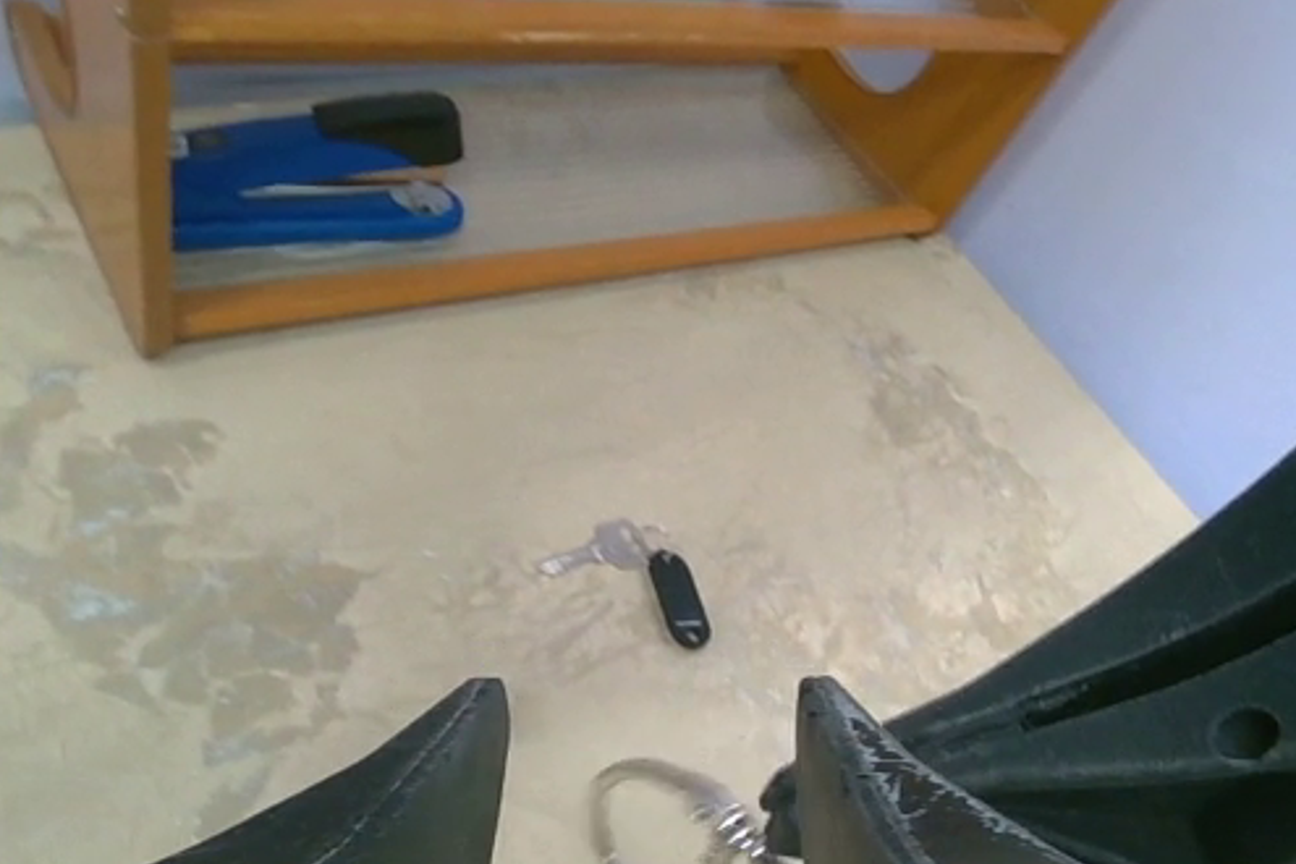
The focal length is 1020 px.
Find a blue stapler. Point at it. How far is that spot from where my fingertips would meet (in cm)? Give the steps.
Where the fingertips would meet: pixel (650, 701), depth: about 14.8 cm
Blue stapler: pixel (255, 181), depth: about 44.0 cm
Forward = object depth - fingertip depth = 44.0 - 14.8 = 29.2 cm
Right of the fingertips: about -18.9 cm
Down from the fingertips: about -17.6 cm
Straight-line distance = sqrt(forward^2 + right^2 + down^2) = sqrt(29.2^2 + (-18.9)^2 + (-17.6)^2) = 39.0 cm
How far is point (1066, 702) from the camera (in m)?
0.17
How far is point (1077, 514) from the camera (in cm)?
60.4
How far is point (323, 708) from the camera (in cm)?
36.9
